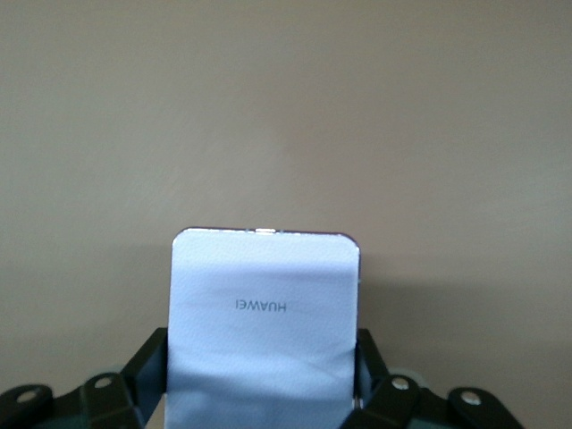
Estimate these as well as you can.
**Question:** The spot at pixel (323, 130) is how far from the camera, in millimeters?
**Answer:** 218 millimeters

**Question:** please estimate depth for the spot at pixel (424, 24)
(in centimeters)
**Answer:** 22 centimeters

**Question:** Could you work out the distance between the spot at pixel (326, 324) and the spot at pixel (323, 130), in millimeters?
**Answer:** 128 millimeters

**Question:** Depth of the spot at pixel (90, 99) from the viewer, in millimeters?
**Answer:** 218 millimeters

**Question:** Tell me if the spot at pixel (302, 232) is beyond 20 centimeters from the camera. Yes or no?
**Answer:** no

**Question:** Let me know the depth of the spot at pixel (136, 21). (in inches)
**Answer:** 9 inches

